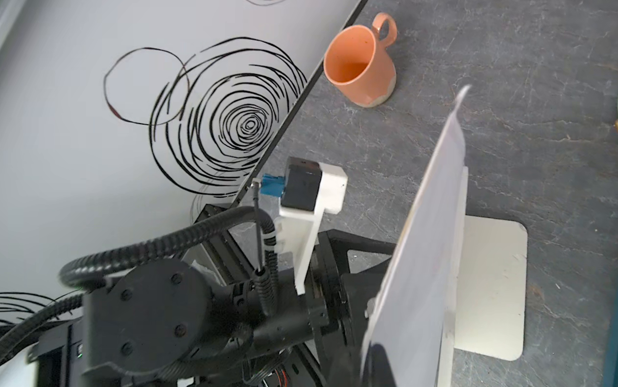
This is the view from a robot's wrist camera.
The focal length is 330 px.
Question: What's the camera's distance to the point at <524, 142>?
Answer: Approx. 382 mm

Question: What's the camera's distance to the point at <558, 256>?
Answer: Approx. 340 mm

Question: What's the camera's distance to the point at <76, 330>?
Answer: Approx. 259 mm

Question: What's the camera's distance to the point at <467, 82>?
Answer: Approx. 443 mm

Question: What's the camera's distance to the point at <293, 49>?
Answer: Approx. 641 mm

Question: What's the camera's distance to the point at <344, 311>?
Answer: Approx. 248 mm

